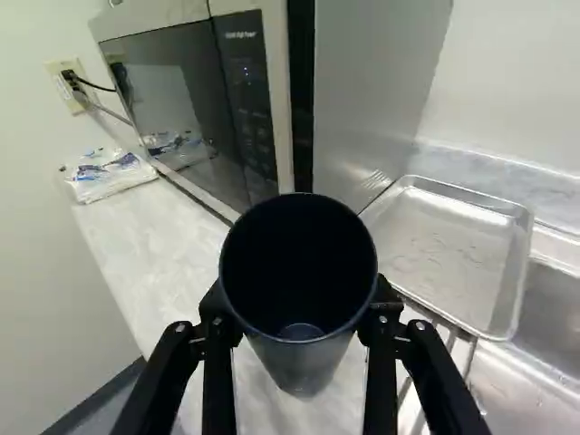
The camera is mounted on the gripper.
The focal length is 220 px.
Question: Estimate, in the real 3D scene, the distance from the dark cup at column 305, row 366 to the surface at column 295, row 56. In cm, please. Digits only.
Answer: 19.8

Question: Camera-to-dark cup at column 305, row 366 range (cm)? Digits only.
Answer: 11.0

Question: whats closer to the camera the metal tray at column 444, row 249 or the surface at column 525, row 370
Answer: surface at column 525, row 370

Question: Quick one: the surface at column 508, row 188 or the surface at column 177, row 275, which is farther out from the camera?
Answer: surface at column 508, row 188

